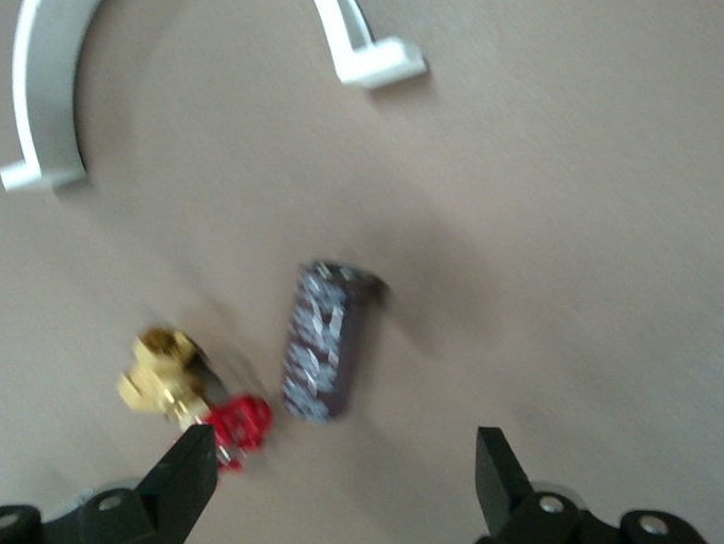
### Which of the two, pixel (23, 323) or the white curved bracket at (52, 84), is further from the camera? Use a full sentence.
Checking pixel (23, 323) against the white curved bracket at (52, 84), the farther from the camera turns out to be pixel (23, 323).

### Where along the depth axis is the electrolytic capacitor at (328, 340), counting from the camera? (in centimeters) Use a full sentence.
The distance from the camera to the electrolytic capacitor at (328, 340) is 18.6 cm.

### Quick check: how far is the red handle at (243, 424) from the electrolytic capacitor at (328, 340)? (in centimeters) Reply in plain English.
Straight-line distance, the red handle at (243, 424) to the electrolytic capacitor at (328, 340): 5.8 cm.

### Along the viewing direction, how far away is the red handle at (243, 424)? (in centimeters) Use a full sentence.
The red handle at (243, 424) is at a depth of 20.6 cm.

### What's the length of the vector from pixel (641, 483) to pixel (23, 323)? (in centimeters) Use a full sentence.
The 3D distance between pixel (641, 483) and pixel (23, 323) comes to 32.3 cm.

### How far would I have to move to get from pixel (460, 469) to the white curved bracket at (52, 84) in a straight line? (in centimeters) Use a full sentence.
As the crow flies, pixel (460, 469) to the white curved bracket at (52, 84) is 25.4 cm.

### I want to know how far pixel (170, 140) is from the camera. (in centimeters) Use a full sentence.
The picture puts pixel (170, 140) at a depth of 22.2 cm.

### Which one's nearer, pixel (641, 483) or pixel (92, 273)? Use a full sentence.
In the comparison between pixel (641, 483) and pixel (92, 273), the closer to the camera is pixel (641, 483).

